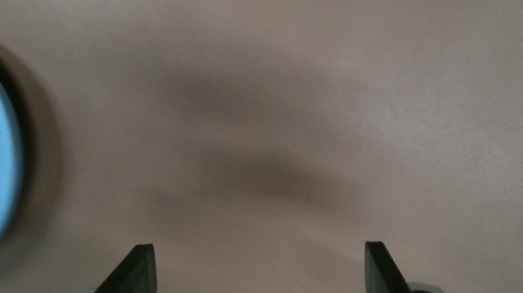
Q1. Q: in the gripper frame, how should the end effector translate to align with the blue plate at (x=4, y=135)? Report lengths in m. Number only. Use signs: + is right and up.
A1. -0.187, 0.037

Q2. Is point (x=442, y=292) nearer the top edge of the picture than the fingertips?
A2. no

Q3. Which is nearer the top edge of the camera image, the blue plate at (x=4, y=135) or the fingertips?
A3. the blue plate at (x=4, y=135)

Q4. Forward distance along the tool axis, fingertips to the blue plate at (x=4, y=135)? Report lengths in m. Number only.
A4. 0.094

